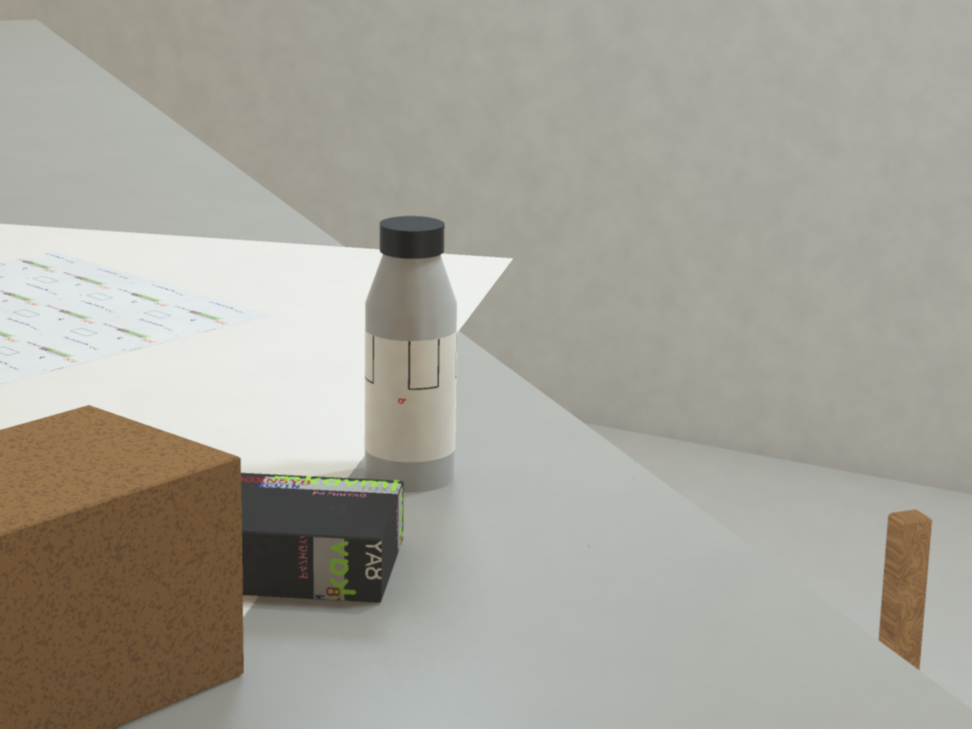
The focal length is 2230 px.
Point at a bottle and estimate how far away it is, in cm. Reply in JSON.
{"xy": [411, 359], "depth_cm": 102.2}
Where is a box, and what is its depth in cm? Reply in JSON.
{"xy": [320, 536], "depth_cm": 91.0}
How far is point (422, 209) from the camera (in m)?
4.000
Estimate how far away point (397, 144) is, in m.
3.991
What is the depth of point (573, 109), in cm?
380.7
